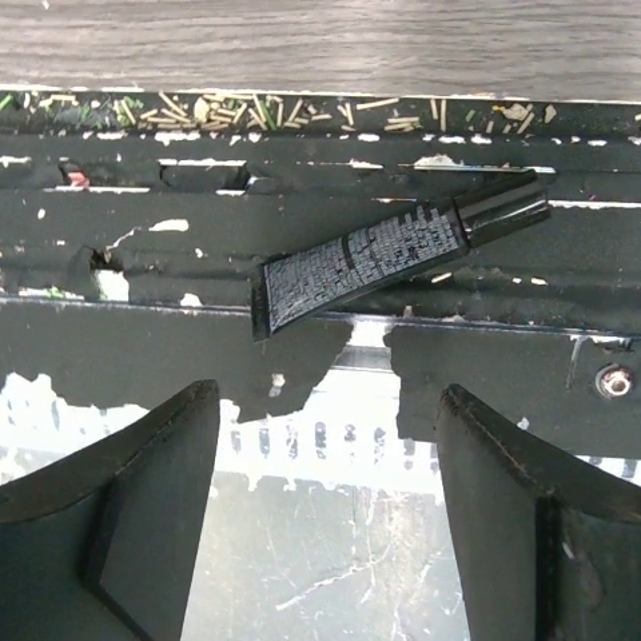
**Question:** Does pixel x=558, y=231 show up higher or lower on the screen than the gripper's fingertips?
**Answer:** higher

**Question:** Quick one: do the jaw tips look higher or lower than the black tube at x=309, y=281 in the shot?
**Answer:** lower

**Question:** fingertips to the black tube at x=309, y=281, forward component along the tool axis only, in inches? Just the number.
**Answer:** 1.7

